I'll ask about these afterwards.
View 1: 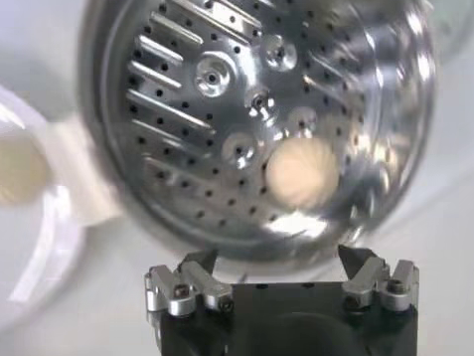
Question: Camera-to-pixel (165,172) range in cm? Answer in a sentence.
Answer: The picture puts pixel (165,172) at a depth of 31.7 cm.

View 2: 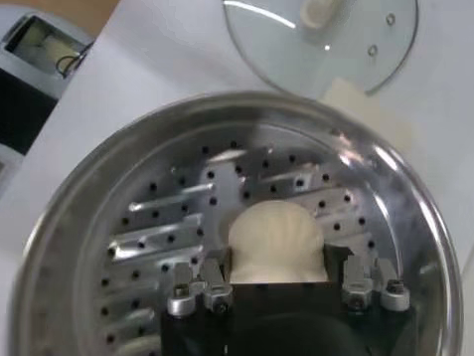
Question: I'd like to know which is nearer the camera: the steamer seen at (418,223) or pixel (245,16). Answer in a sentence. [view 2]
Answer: In the comparison between the steamer seen at (418,223) and pixel (245,16), the closer to the camera is the steamer seen at (418,223).

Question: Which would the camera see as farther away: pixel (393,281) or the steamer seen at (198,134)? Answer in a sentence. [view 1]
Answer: Looking at pixel (393,281) and the steamer seen at (198,134), the one further back is the steamer seen at (198,134).

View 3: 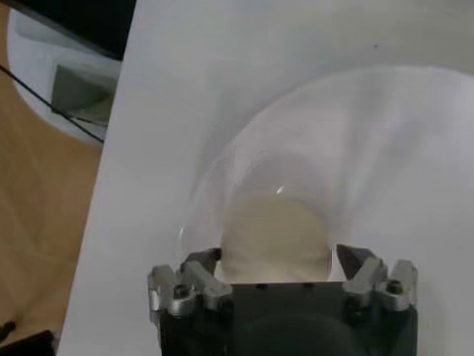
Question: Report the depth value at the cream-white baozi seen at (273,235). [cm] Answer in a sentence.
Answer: The picture puts the cream-white baozi seen at (273,235) at a depth of 22.5 cm.

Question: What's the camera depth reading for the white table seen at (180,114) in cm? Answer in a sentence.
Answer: From the viewpoint of this photo, the white table seen at (180,114) is 27.4 cm away.

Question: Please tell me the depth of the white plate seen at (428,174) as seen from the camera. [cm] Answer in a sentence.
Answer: Along the camera's viewing axis, the white plate seen at (428,174) is 23.2 cm out.

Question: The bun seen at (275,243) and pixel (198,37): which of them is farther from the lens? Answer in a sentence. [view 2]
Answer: Between the bun seen at (275,243) and pixel (198,37), the more distant from the lens is pixel (198,37).

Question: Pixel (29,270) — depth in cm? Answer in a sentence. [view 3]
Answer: From where the picture was taken, pixel (29,270) is about 121.6 cm away.

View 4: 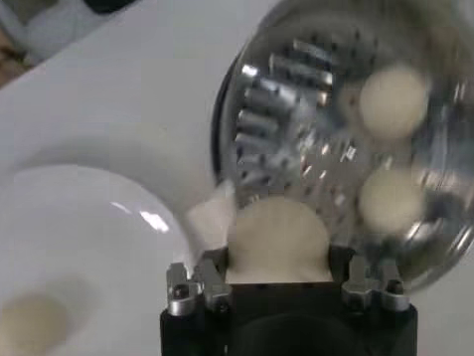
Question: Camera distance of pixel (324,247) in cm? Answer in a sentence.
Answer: The distance from the camera to pixel (324,247) comes out to 22.5 cm.

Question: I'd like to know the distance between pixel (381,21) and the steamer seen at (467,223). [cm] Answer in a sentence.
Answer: A straight line from pixel (381,21) to the steamer seen at (467,223) would be 23.5 cm long.

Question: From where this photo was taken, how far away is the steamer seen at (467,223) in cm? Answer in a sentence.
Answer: Measured from the camera, the steamer seen at (467,223) is 31.3 cm away.

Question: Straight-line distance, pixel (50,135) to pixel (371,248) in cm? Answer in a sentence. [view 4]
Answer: Measured point to point, pixel (50,135) and pixel (371,248) are 42.8 cm apart.

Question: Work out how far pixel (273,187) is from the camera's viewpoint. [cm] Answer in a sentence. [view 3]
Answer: Pixel (273,187) is at a depth of 24.8 cm.

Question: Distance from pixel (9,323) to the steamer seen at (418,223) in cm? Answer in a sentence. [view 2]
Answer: Going straight from the steamer seen at (418,223) to pixel (9,323) covers 28.1 cm.

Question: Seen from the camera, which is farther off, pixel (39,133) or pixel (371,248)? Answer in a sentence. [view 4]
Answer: Comparing how far pixel (39,133) and pixel (371,248) are from the camera, the farther is pixel (39,133).

